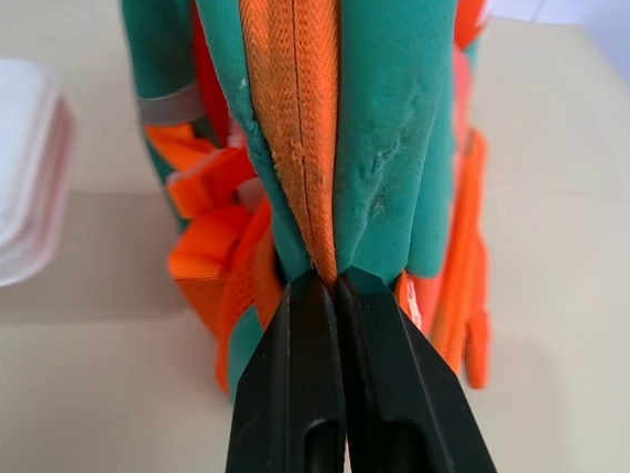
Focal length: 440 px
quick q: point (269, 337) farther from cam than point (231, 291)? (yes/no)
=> no
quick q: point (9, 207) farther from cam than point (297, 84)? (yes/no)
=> yes
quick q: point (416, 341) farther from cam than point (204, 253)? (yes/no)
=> no
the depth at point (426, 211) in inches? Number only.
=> 4.0
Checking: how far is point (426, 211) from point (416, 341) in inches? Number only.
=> 1.6
